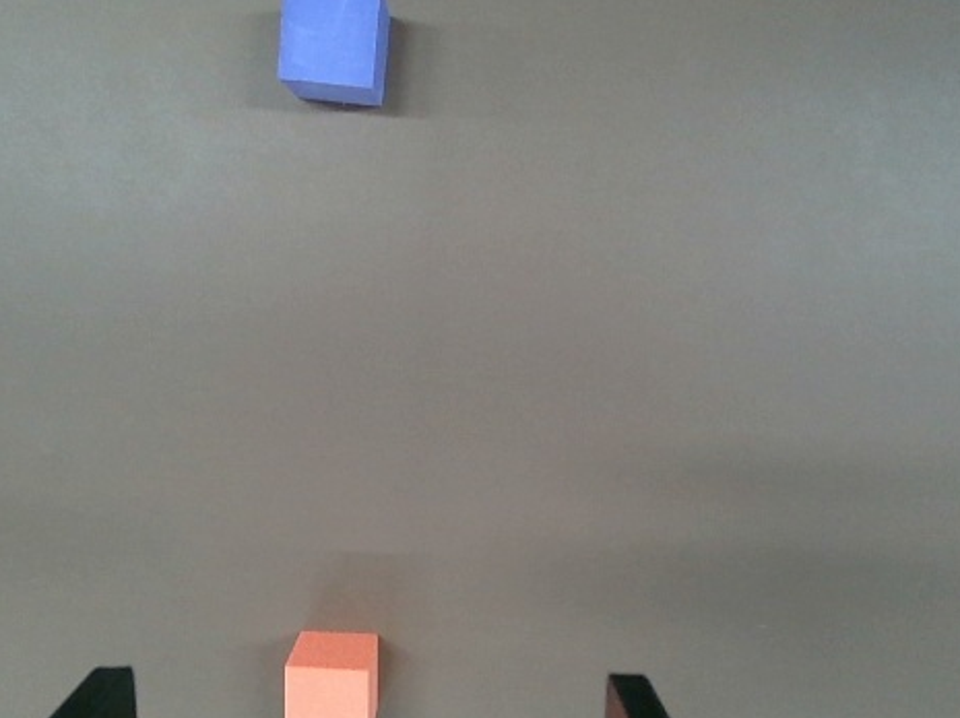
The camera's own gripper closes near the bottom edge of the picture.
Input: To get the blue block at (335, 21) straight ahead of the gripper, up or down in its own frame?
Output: up
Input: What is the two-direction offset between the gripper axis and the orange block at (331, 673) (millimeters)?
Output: left: 55, down: 180
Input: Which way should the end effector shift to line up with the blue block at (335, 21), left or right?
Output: left
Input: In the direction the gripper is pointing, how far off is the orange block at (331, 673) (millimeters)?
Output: 379
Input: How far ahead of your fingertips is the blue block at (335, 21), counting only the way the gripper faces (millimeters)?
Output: 353
